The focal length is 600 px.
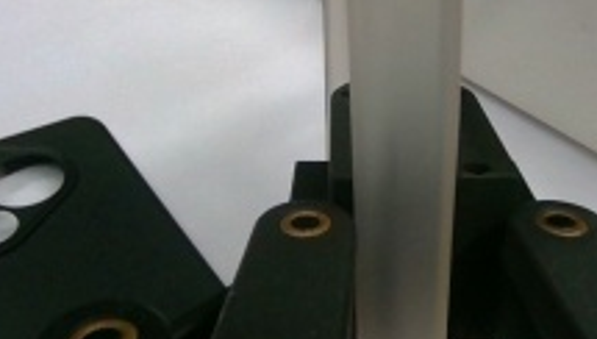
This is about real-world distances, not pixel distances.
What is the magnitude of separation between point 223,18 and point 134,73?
81mm

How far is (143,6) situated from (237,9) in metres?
0.059

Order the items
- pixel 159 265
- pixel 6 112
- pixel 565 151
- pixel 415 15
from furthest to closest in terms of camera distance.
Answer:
pixel 565 151 → pixel 6 112 → pixel 159 265 → pixel 415 15

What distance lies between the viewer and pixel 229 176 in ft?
0.926

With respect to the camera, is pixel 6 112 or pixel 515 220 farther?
pixel 6 112

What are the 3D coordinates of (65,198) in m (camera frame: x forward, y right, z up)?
(0.248, -0.092, -0.011)

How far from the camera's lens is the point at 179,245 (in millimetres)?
239

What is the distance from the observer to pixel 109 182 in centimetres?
25.8

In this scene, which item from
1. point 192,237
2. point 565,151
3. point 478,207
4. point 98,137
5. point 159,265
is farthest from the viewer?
point 565,151

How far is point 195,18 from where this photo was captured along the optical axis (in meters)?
0.378

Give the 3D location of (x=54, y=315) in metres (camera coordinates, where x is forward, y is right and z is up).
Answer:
(0.214, -0.081, -0.048)

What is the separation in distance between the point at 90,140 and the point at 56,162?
18 mm

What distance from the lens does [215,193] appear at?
274 mm

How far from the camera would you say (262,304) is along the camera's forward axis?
0.063 metres

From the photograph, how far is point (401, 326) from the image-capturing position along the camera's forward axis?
8.0 cm

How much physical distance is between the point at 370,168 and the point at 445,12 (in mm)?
20

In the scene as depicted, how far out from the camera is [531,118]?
1.118ft

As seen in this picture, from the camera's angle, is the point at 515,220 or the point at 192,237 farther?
the point at 192,237

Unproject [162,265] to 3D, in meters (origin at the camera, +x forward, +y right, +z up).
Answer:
(0.232, -0.050, -0.035)

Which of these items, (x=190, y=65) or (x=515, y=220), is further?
(x=190, y=65)

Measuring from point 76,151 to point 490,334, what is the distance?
221 mm

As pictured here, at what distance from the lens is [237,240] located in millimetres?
257

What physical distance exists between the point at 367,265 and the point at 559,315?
0.94 inches
